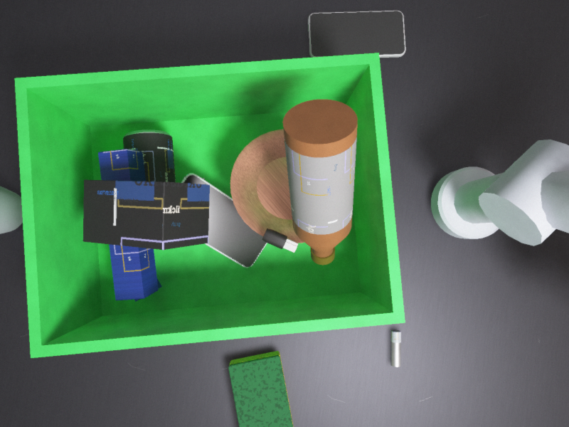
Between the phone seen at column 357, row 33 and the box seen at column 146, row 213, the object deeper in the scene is the phone.
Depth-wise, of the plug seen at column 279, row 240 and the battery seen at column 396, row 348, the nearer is the plug.
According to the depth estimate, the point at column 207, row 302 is 62.9 centimetres from the camera.
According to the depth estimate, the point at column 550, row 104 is 66.5 centimetres from the camera.
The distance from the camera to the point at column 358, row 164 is 58.4 centimetres.
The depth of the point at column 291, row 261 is 63.6 centimetres.
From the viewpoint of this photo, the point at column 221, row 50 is 65.1 centimetres away.
